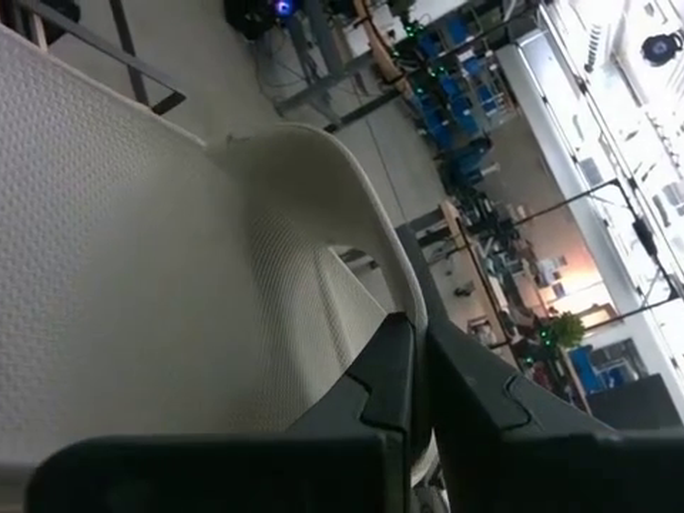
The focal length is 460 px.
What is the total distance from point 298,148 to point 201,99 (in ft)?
8.568

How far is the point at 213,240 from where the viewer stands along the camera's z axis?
145 millimetres

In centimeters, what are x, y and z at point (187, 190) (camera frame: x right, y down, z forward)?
(-4.6, -2.0, 14.5)

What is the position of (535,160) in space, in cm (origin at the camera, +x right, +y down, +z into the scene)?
(209.0, -104.1, 484.4)

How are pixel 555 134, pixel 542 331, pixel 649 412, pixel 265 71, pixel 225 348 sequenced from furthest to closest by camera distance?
1. pixel 555 134
2. pixel 265 71
3. pixel 542 331
4. pixel 649 412
5. pixel 225 348

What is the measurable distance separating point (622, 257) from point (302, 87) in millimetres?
3228

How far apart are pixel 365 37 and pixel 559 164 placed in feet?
8.366

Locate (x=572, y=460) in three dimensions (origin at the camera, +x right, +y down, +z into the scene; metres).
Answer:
(0.022, 0.020, 0.042)

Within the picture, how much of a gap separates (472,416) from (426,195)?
5288mm

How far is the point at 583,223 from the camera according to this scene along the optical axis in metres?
4.336

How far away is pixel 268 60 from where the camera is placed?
3407 mm

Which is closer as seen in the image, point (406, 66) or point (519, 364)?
point (519, 364)

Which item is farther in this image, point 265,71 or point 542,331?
point 265,71

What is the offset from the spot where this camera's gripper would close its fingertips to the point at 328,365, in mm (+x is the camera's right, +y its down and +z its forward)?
(-25, 18, 46)

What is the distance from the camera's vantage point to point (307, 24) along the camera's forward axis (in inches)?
130.00

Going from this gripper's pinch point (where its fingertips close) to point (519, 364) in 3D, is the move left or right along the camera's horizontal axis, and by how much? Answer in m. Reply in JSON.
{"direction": "right", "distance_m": 1.023}

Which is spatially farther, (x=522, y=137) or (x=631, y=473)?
(x=522, y=137)

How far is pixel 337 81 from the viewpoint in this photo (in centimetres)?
324.2

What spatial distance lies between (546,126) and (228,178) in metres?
5.230

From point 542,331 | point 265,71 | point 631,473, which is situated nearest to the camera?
point 631,473

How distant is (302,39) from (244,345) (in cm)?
358.5

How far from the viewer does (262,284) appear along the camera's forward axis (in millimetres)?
150

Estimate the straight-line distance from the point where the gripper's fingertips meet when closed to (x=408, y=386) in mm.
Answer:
38

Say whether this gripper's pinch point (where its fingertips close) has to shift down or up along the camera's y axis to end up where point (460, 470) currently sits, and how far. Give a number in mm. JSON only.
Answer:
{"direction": "down", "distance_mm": 19}

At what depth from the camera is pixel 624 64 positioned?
4.116 m

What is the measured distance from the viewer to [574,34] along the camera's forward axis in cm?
457.9

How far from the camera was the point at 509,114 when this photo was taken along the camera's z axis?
4.947 m
